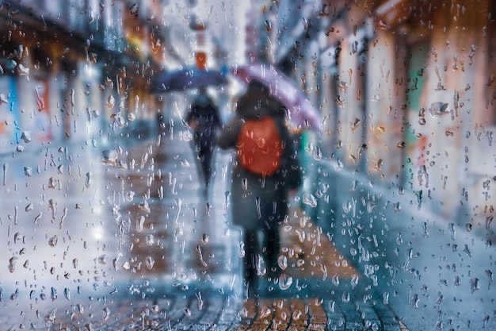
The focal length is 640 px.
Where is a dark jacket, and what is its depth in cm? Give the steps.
Pixel: (249, 185)
Edges: (257, 88), (261, 228)
Span in the image = sqrt((261 - 257)**2 + (228 - 88)**2) = 140 px
Actual span ~ 107.8 cm
Distance from the camera = focal length * actual span / span in the image = 640 * 107.8 / 140 = 492.8 cm
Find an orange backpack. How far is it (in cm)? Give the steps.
Pixel: (260, 146)
Edges: (257, 118), (262, 175)
Span in the image = sqrt((262 - 257)**2 + (175 - 118)**2) = 57 px
Actual span ~ 43.5 cm
Distance from the camera = focal length * actual span / span in the image = 640 * 43.5 / 57 = 488.4 cm
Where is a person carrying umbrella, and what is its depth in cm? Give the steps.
Pixel: (261, 184)
Edges: (257, 294), (259, 81)
Span in the image = sqrt((259 - 257)**2 + (294 - 81)**2) = 213 px
Actual span ~ 164.2 cm
Distance from the camera = focal length * actual span / span in the image = 640 * 164.2 / 213 = 493.4 cm
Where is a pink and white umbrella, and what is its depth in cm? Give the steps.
Pixel: (283, 94)
Edges: (246, 64), (320, 125)
Span in the image = sqrt((320 - 246)**2 + (125 - 64)**2) = 96 px
Actual span ~ 73.1 cm
Distance from the camera = focal length * actual span / span in the image = 640 * 73.1 / 96 = 487.3 cm
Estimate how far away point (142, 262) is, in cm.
502.7
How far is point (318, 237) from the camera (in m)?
4.968
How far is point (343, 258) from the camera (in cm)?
498.8
